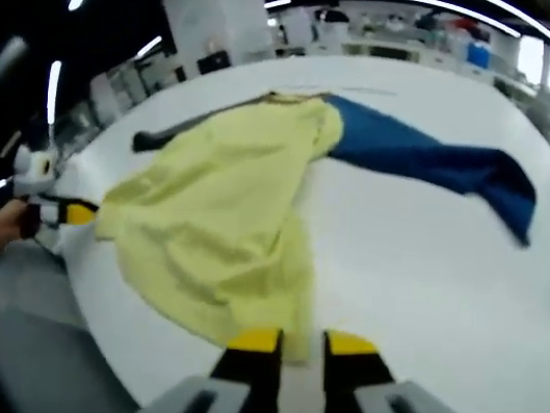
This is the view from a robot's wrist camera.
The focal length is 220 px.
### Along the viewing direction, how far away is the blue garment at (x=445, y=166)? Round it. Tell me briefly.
The estimated depth of the blue garment at (x=445, y=166) from the camera is 17 cm.

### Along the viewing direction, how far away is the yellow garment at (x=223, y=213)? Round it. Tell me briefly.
The estimated depth of the yellow garment at (x=223, y=213) from the camera is 20 cm.

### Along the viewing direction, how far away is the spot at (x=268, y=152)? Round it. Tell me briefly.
The estimated depth of the spot at (x=268, y=152) from the camera is 26 cm.

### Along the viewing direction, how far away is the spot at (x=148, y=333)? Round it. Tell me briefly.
The estimated depth of the spot at (x=148, y=333) from the camera is 14 cm.

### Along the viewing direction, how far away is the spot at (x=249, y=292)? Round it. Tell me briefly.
The estimated depth of the spot at (x=249, y=292) from the camera is 15 cm.

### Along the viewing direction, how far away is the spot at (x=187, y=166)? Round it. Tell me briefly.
The estimated depth of the spot at (x=187, y=166) from the camera is 27 cm.

